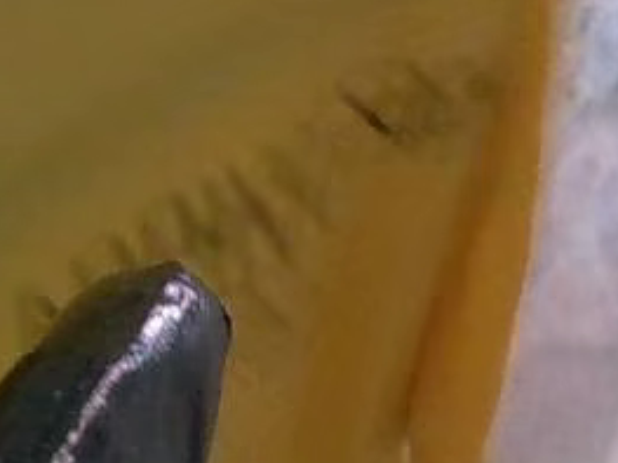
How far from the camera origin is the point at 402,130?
0.835 feet

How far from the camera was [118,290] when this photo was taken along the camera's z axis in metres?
0.095

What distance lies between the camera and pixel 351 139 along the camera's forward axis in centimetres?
24.8

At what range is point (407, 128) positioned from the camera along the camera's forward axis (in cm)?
25.5

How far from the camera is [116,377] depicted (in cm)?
7.7

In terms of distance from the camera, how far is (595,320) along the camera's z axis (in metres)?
1.004

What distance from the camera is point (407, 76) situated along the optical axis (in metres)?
0.247

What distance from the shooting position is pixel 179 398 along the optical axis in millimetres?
87
